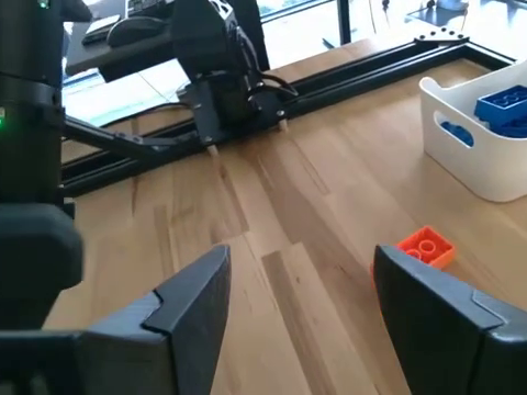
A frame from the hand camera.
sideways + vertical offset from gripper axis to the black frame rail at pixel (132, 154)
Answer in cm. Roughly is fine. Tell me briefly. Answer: Shift 20 cm left and 6 cm down.
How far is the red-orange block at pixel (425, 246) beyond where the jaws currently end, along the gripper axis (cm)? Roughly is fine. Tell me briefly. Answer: The red-orange block at pixel (425, 246) is 18 cm ahead.
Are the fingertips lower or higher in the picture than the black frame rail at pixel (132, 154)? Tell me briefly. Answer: In the picture, the fingertips appear lower than the black frame rail at pixel (132, 154).
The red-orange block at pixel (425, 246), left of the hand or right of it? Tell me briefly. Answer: Confirmed: right.
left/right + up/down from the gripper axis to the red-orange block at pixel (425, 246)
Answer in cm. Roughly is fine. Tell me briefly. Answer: Shift 12 cm right and 9 cm down.
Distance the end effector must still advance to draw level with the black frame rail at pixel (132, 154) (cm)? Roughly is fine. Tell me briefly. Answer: Looks like 38 cm.
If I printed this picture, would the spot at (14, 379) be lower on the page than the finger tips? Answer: Yes.
